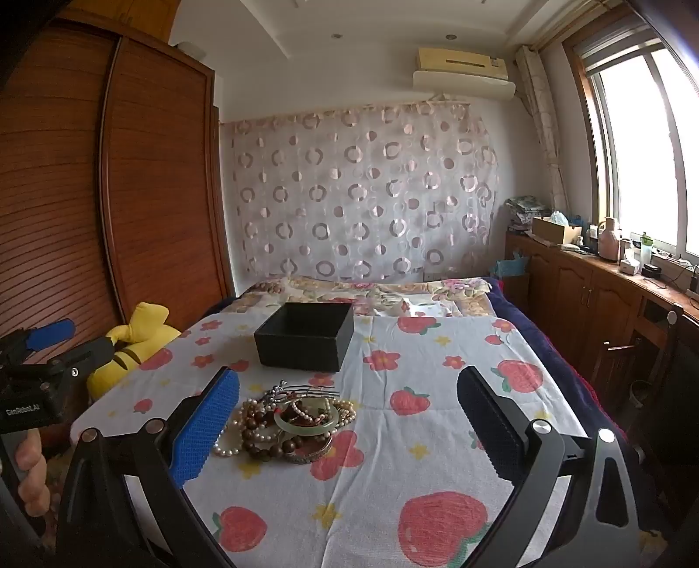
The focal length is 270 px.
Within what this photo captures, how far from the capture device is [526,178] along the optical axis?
1814 millimetres

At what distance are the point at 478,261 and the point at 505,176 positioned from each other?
2.606 feet

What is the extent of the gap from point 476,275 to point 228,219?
2273mm

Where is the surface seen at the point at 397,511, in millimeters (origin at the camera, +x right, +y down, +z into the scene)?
(41, 182, 168)

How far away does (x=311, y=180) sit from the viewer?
2.060 m

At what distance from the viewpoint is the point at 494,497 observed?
0.159 metres

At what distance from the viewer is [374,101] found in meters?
1.783

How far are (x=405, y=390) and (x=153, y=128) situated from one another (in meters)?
1.284

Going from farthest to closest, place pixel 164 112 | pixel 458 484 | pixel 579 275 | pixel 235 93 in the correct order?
pixel 235 93
pixel 579 275
pixel 164 112
pixel 458 484

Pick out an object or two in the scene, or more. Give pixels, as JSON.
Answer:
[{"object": "pale green bangle", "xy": [306, 422]}]

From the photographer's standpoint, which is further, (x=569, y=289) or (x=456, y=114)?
(x=456, y=114)

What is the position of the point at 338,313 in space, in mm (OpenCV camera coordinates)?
(-17, 33, 468)

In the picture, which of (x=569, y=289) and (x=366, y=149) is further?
(x=366, y=149)

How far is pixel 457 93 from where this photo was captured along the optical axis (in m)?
1.656

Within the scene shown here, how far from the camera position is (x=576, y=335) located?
1.084 metres

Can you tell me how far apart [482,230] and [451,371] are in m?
2.022

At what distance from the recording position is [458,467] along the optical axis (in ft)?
0.665

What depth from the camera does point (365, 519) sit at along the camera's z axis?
0.164 metres
